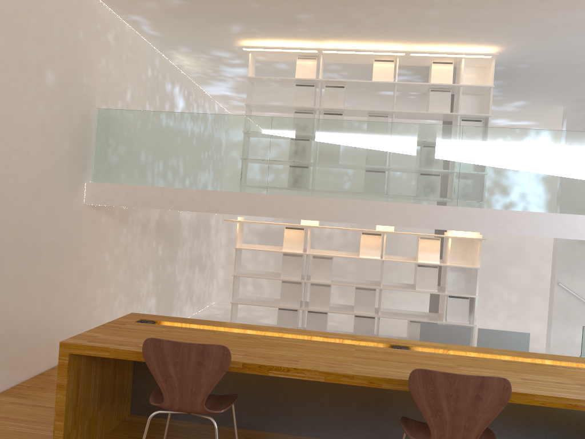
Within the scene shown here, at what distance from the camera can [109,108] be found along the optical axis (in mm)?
5186

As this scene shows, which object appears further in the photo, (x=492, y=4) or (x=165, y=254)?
(x=165, y=254)

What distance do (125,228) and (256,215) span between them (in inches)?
80.1

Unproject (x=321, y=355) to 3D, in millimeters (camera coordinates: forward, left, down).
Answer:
(2407, -137, 647)

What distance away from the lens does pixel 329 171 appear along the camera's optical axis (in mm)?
4906

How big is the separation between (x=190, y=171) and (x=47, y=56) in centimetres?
159

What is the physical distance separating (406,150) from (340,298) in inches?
226

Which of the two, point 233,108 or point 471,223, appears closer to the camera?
point 471,223

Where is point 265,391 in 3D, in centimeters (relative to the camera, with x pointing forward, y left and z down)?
(294, 16, 100)

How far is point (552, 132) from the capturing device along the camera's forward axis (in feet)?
15.3

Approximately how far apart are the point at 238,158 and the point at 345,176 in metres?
1.08

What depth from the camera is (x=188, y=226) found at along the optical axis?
27.4 feet

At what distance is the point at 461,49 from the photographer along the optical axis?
18.9 feet

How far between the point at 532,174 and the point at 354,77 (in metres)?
3.27

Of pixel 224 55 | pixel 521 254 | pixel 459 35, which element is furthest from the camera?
pixel 521 254

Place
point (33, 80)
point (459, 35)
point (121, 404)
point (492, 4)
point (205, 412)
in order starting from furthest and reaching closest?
1. point (459, 35)
2. point (492, 4)
3. point (33, 80)
4. point (121, 404)
5. point (205, 412)

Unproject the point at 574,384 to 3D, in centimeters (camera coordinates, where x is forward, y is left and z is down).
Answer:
(224, -125, 73)

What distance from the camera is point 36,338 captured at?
447 centimetres

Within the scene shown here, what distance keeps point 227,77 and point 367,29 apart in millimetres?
2925

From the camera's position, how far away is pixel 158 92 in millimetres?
6740

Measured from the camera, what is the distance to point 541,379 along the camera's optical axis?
2273 millimetres

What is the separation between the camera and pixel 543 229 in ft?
14.9

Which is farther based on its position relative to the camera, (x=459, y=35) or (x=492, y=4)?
(x=459, y=35)
